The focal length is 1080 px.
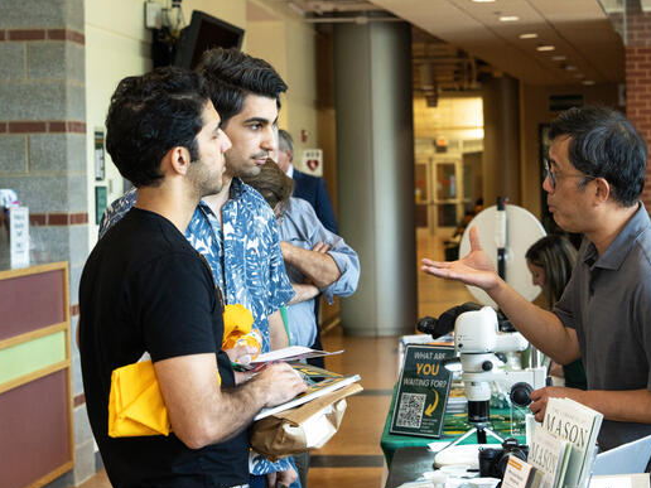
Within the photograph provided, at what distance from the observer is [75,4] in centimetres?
592

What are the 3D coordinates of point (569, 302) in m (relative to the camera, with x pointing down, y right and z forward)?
(0.15, 0.64, 2.82)

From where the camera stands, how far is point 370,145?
11856 mm

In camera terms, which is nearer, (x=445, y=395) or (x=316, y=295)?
(x=445, y=395)

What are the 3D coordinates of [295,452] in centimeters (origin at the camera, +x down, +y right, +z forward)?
(40, -6, 211)

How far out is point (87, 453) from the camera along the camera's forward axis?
6.13m

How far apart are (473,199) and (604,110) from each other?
1232 inches

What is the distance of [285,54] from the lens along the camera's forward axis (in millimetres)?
11089

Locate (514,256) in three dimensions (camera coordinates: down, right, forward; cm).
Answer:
(7, 98, 563)

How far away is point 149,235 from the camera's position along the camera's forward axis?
1.93 meters

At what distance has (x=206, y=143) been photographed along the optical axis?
2.03 meters

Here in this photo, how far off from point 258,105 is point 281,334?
61 centimetres

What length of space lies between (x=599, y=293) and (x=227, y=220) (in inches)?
34.9

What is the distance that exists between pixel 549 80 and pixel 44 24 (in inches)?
556

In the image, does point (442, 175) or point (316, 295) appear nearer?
point (316, 295)

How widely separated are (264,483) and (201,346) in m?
0.87

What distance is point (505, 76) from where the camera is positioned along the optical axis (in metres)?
20.8

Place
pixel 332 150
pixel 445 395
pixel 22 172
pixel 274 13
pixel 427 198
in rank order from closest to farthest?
pixel 445 395 < pixel 22 172 < pixel 274 13 < pixel 332 150 < pixel 427 198

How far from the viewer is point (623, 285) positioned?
7.62ft

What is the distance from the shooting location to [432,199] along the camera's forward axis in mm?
33884

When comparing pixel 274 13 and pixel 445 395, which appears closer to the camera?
pixel 445 395

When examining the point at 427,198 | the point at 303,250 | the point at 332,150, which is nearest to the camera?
the point at 303,250

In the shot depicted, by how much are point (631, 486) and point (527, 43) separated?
37.6 feet
